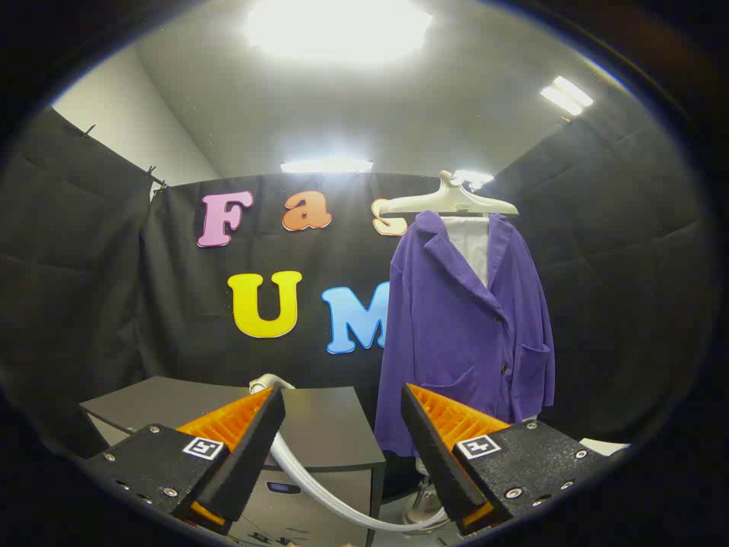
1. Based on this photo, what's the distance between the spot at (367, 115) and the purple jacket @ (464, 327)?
254.2 cm
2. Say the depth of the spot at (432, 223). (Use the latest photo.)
50.6 cm
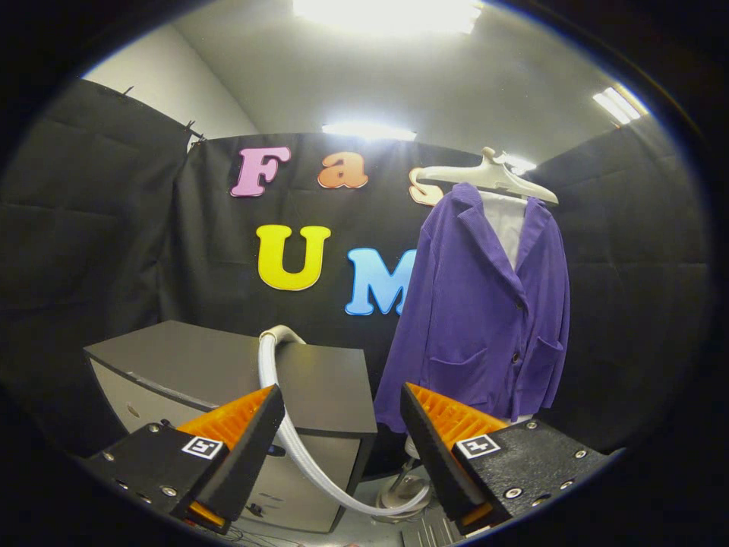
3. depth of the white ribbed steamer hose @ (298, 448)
18.3 cm
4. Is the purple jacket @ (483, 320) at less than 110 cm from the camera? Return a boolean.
True
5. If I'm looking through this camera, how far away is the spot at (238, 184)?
98.8 cm
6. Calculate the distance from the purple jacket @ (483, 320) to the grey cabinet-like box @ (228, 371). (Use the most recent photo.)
46.7 cm
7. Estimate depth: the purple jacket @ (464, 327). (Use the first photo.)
45.6 cm
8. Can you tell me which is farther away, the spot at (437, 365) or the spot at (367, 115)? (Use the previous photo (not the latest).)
The spot at (367, 115)
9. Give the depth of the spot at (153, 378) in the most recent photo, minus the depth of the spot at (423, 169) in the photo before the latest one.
-296.1 cm
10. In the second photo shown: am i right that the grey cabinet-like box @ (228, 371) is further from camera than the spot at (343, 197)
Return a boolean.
False
